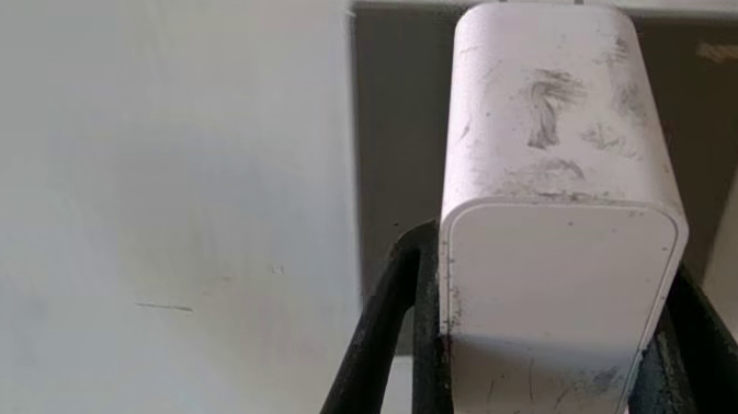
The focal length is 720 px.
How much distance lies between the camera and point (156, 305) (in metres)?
0.191

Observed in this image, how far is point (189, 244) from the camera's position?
0.181 meters

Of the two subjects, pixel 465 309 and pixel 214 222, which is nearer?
pixel 465 309

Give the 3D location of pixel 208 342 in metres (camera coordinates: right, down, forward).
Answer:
(-0.042, 0.036, 0.197)

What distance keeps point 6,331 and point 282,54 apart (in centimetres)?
10.8

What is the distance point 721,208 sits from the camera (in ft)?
0.528

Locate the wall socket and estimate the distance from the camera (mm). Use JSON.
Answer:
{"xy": [722, 128], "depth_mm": 152}

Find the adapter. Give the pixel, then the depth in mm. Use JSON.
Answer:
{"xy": [563, 238], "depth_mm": 88}

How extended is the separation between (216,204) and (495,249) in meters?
0.099

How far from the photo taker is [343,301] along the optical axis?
189 mm

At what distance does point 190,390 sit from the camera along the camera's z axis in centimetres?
20.6

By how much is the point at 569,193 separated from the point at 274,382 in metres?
0.139

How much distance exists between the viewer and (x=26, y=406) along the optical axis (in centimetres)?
21.2

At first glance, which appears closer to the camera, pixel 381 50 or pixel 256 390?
pixel 381 50

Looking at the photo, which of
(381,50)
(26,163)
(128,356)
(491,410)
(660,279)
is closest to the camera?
(660,279)

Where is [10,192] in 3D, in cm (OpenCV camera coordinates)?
(-8.0, -0.3, 17.6)

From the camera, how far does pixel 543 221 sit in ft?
0.284

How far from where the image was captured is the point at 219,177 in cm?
17.1

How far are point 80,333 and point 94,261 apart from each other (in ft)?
0.081
